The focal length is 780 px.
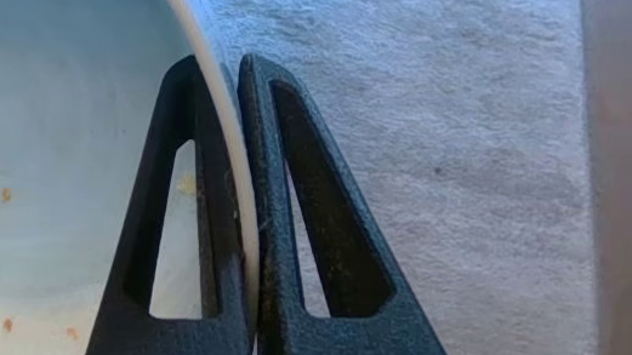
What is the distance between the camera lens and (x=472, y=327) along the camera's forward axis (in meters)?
0.897

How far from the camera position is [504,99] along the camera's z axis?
43.92 inches

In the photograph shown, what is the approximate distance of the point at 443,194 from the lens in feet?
3.303

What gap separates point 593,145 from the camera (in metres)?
1.084

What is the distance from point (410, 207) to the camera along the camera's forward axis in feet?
3.237

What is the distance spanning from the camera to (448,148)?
105.2cm

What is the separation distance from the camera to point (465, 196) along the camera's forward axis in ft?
3.308

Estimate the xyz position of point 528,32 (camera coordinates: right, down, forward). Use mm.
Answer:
(302, -215, 1204)

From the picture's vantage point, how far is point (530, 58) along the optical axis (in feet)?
3.845

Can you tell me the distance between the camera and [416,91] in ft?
3.634

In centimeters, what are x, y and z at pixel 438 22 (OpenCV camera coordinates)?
(17.6, -23.2, 120.1)
